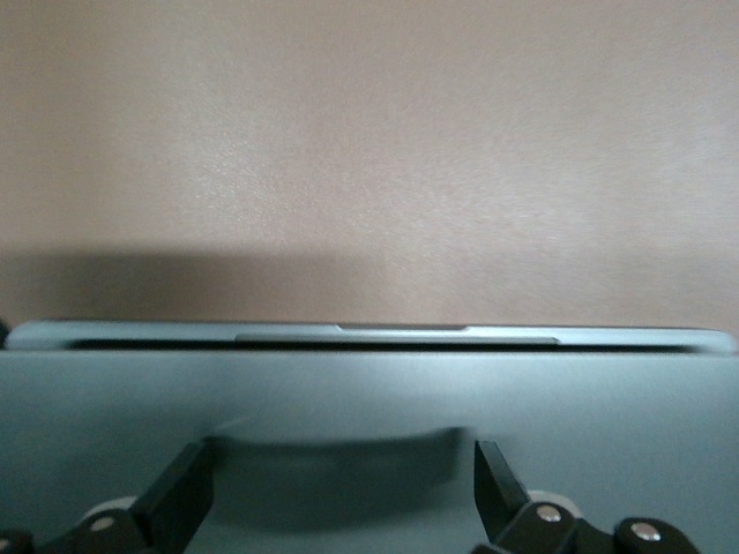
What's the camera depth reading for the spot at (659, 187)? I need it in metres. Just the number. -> 0.205
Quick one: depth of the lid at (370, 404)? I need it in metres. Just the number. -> 0.164
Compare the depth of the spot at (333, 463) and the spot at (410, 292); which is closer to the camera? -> spot at (333, 463)
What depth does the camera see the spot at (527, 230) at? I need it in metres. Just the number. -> 0.200
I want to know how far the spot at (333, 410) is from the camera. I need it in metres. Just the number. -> 0.163
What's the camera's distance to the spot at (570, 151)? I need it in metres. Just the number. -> 0.200
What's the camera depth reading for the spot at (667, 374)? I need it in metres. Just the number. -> 0.176
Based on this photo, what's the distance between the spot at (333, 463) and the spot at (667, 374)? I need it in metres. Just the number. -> 0.136
